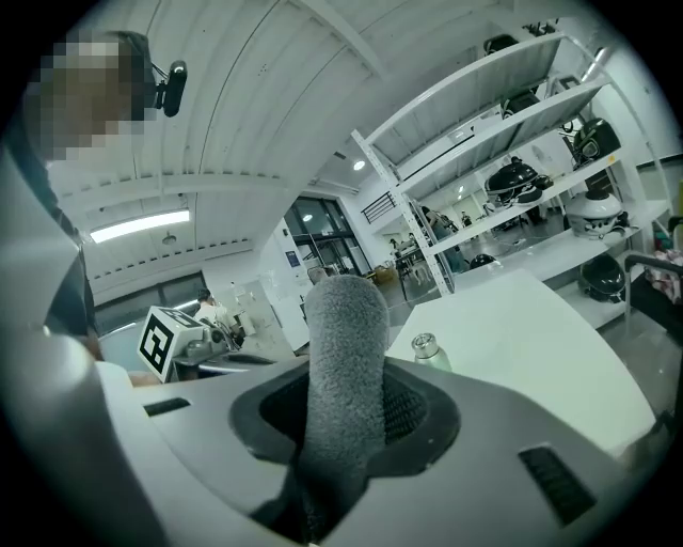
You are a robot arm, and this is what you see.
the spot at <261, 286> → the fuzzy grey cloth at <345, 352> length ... 3.31 meters
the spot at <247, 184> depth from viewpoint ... 1.75 meters
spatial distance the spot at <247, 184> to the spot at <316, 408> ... 2.42 meters
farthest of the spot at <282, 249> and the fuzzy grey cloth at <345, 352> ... the spot at <282, 249>
